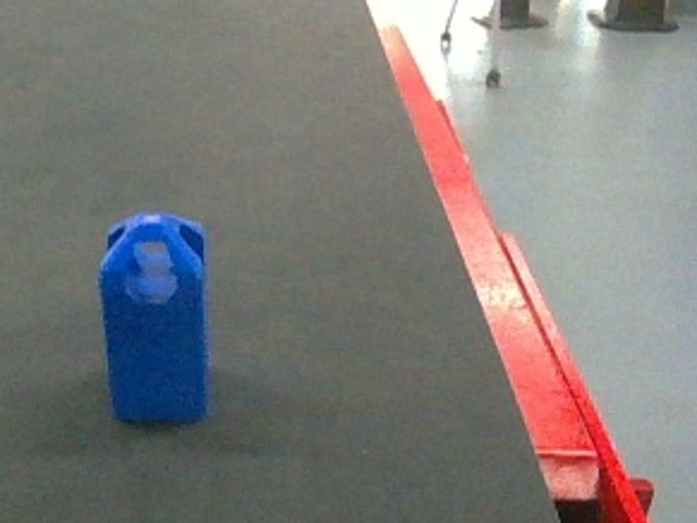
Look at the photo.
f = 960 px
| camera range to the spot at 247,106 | 86.6 cm |
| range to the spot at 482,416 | 47.6 cm |
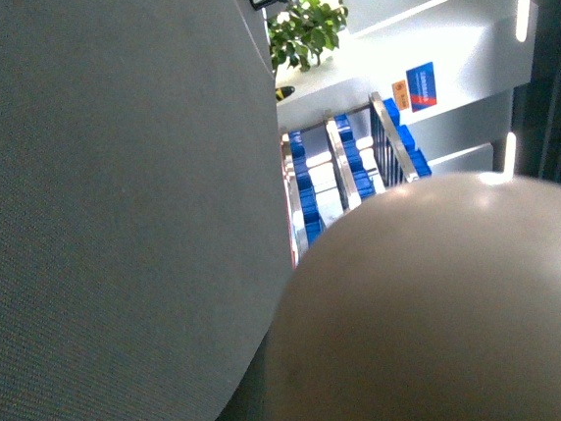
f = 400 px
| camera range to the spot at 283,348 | 7.9 cm |
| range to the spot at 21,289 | 20.3 cm |
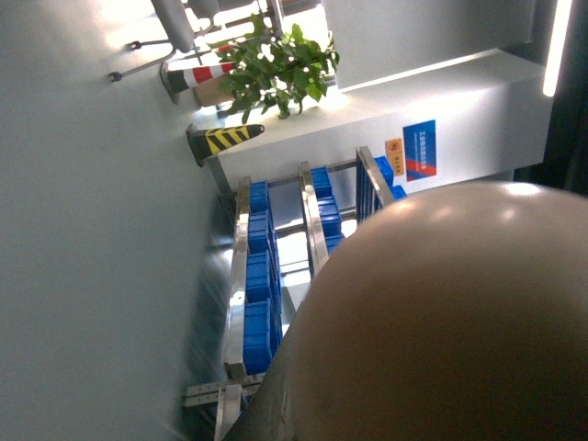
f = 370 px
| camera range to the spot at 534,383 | 6.6 cm |
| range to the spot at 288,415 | 8.9 cm |
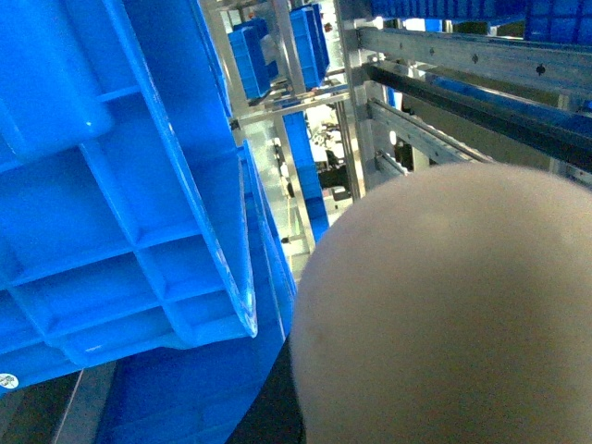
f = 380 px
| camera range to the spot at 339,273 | 6.8 cm |
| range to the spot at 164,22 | 49.5 cm |
